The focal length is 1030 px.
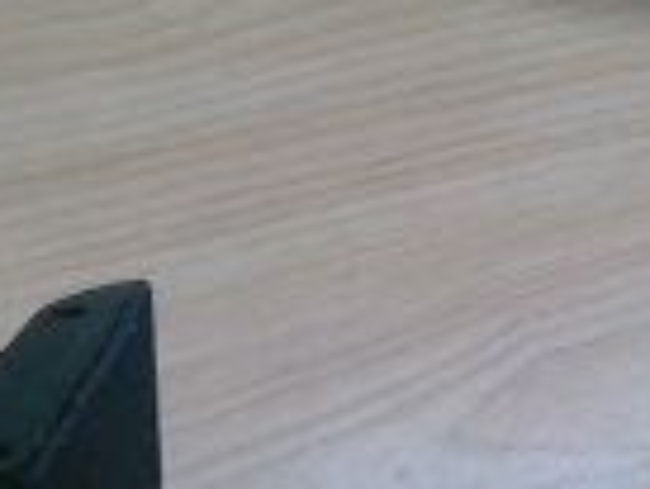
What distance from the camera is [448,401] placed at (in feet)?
0.542

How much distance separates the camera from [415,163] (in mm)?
205

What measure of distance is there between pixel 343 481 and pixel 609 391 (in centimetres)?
4.8

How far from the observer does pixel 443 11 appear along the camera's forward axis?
9.55 inches

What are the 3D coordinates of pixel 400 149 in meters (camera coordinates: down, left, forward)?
(-0.019, -0.015, 0.207)

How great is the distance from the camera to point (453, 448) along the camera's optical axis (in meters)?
0.158

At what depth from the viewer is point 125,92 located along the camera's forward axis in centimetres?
21.3

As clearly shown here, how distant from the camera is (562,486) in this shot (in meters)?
0.155

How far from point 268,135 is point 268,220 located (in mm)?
24

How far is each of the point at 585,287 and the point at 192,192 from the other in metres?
0.074

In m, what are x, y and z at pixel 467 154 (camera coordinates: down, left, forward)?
(-0.018, -0.029, 0.208)

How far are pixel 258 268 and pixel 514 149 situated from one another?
0.062 metres

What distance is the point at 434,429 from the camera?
16.1cm

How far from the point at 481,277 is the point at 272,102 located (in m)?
0.060

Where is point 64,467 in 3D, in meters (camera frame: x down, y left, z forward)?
(0.016, 0.019, 0.073)

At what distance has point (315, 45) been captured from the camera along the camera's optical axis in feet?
0.754

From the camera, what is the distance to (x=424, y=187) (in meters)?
0.200

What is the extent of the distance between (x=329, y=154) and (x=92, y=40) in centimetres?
6.1
